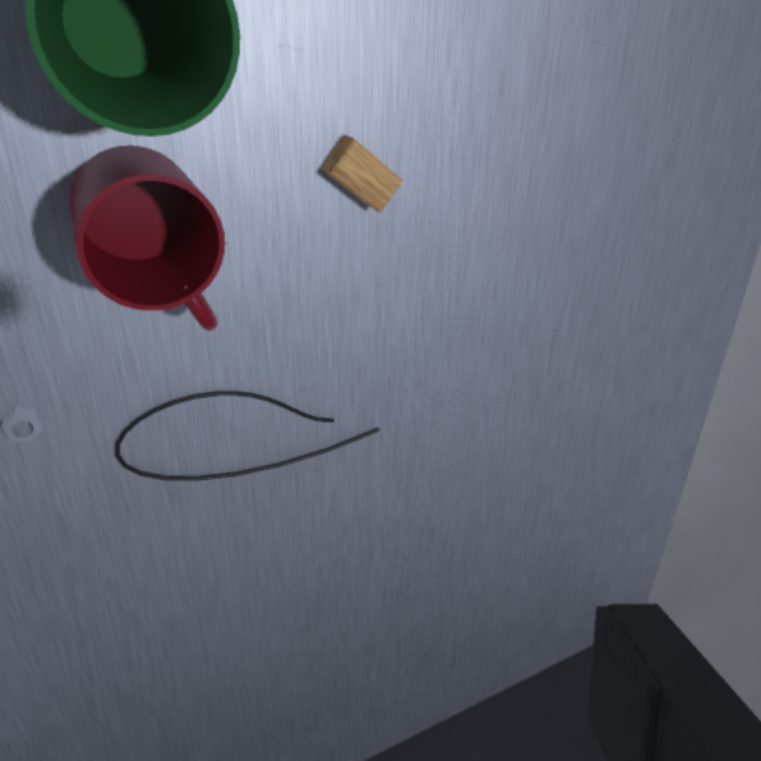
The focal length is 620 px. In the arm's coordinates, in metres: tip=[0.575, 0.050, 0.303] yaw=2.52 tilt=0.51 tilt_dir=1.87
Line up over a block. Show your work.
Block: at (362, 173)
Where the gripper would land: (101, 174)
Offset right in the picture ≈ 0.157 m
Offset up in the picture ≈ -0.012 m
Picture right, in the arm's axes = (cos(yaw), sin(yaw)) = (cos(2.52), sin(2.52)) = (-0.813, 0.582)
Picture up, in the arm's axes = (-sin(yaw), cos(yaw)) = (-0.582, -0.813)
Move = offset right * picture right + offset up * picture up = 0.157 * (-0.813, 0.582) + (-0.012) * (-0.582, -0.813) = (-0.121, 0.101) m
Target = tip + move = (0.575, 0.050) + (-0.121, 0.101) = (0.454, 0.151) m
Distance to move = sqrt((-0.121)^2 + 0.101^2) = 0.158 m
Lined up before the move (within 0.02 m)? 0.158 >= 0.02, so no
